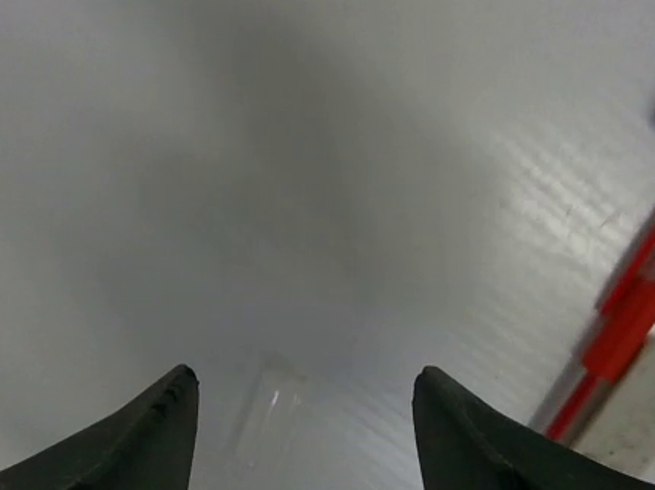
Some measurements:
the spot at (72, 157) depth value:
7in
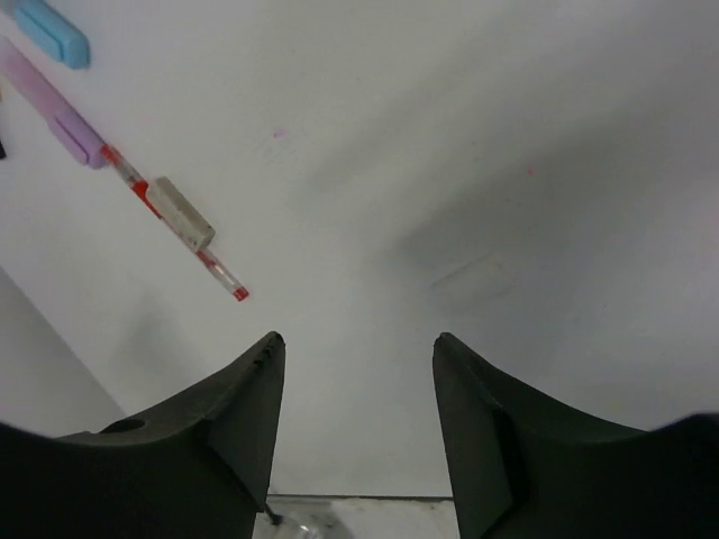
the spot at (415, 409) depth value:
11in
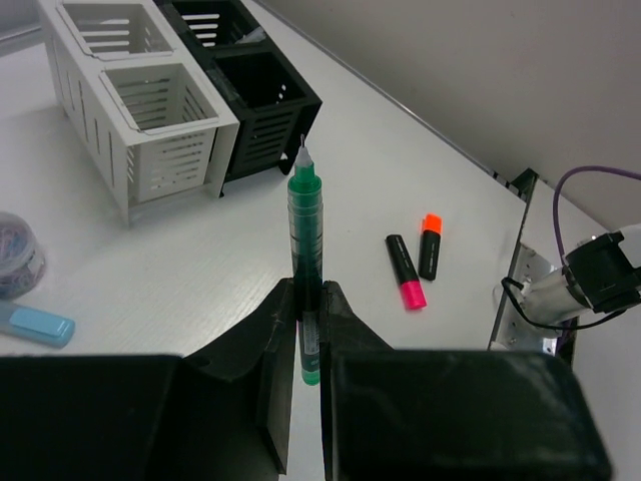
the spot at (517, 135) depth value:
29in
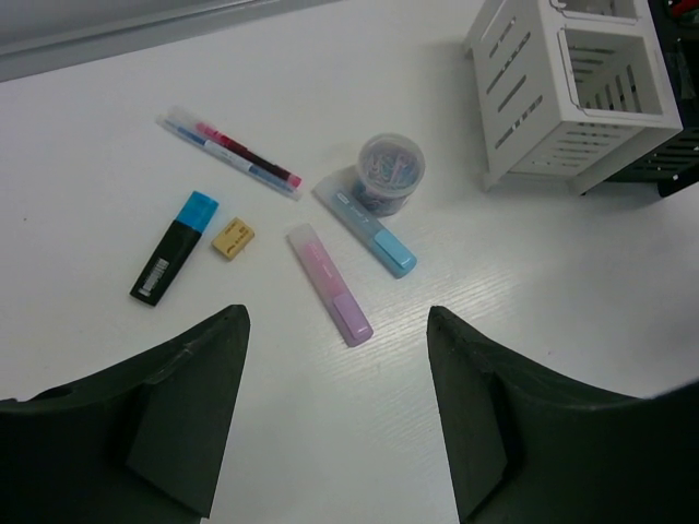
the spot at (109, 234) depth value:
14in
